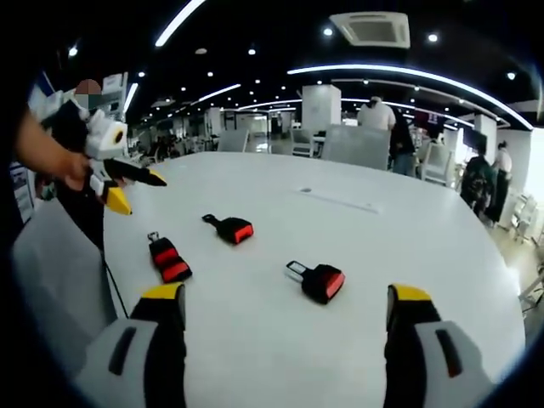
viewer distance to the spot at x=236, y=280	25 centimeters
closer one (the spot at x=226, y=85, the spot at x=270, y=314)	the spot at x=270, y=314
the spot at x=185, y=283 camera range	24 centimeters
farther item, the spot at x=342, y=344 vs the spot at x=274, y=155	the spot at x=274, y=155
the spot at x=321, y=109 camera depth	437 centimeters
